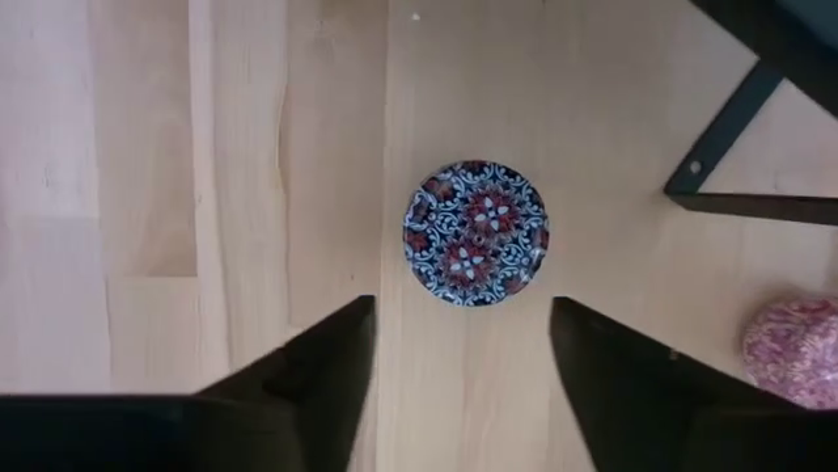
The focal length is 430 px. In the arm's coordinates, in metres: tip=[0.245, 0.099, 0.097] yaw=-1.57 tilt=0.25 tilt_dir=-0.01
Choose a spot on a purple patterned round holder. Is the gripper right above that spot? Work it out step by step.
Purple patterned round holder: at (477, 235)
Going straight down, the gripper lands at: (447, 269)
Gap right in the picture ≈ 0.012 m
Gap up in the picture ≈ 0.015 m
Picture right, in the arm's axes = (cos(yaw), sin(yaw)) = (cos(-1.57), sin(-1.57)) = (0.001, -1.000)
Picture up, in the arm's axes = (-sin(yaw), cos(yaw)) = (1.000, 0.001)
Move = gap right × picture right + gap up × picture up = 0.012 × (0.001, -1.000) + 0.015 × (1.000, 0.001) = (0.015, -0.012) m
New position = tip + move = (0.245, 0.099) + (0.015, -0.012) = (0.260, 0.087) m
Length of the move = √(0.015² + (-0.012)²) = 0.019 m
Lined up (within 0.02 m)? 0.019 < 0.02, so yes
